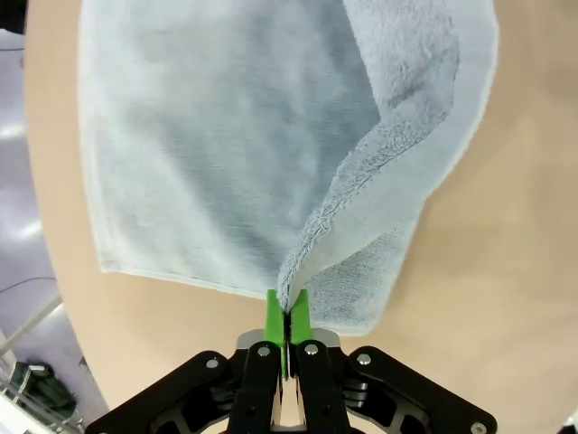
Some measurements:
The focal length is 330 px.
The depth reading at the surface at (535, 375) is 8.3 inches.
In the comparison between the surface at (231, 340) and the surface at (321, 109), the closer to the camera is the surface at (321, 109).
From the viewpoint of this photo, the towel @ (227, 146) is 7.6 inches away.
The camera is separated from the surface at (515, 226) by 6.8 inches.
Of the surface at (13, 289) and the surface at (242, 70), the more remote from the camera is the surface at (13, 289).
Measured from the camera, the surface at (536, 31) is 5.0 inches away.
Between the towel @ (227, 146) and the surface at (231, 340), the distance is 6.1 inches.
